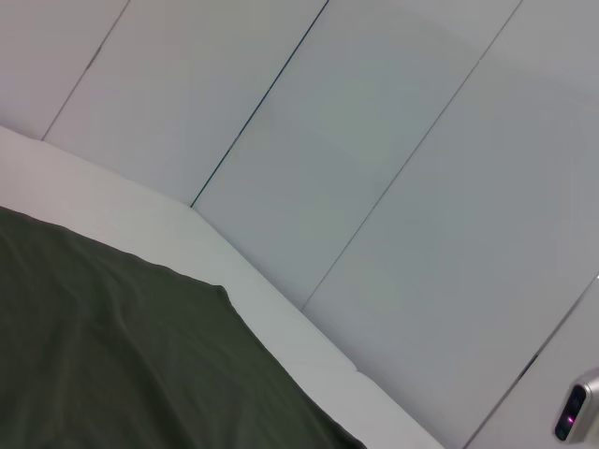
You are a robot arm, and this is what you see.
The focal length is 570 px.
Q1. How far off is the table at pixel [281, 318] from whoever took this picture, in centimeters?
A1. 96.8 cm

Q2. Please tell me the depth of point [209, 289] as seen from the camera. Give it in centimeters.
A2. 83.6 cm

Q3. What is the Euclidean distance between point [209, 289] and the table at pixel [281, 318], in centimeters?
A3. 17.9 cm

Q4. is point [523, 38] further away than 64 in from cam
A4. No

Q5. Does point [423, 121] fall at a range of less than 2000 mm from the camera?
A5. Yes

